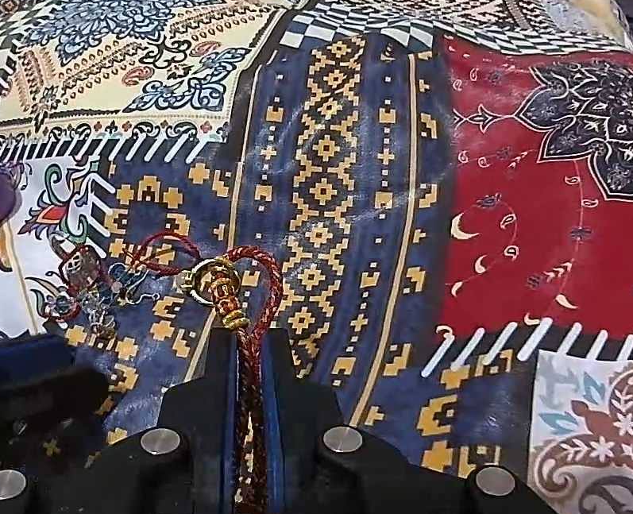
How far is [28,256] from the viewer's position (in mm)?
203

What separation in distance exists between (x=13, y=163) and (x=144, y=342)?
14.8 centimetres

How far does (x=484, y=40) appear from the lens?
27.8 cm

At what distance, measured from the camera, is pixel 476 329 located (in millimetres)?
137

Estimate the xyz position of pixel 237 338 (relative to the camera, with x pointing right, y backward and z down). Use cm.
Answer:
(-1.9, -11.4, 1.9)

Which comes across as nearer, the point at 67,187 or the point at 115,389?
the point at 115,389

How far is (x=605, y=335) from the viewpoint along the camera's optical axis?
11.9 cm

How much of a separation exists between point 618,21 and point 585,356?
498 millimetres

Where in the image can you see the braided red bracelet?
(254, 302)

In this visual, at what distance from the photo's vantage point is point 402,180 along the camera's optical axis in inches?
7.64

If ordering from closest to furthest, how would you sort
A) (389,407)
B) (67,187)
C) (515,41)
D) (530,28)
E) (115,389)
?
1. (389,407)
2. (115,389)
3. (67,187)
4. (515,41)
5. (530,28)

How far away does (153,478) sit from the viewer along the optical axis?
0.071 metres

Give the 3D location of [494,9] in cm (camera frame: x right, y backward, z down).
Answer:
(16.7, -37.7, -21.3)

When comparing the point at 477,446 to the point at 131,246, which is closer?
the point at 477,446

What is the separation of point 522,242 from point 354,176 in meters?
0.076

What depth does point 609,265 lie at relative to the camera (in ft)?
0.426

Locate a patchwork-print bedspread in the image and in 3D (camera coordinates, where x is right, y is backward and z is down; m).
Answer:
(333, 113), at (0.008, -0.200, -0.060)

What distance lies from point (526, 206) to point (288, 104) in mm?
110

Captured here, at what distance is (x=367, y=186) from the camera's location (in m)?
0.196
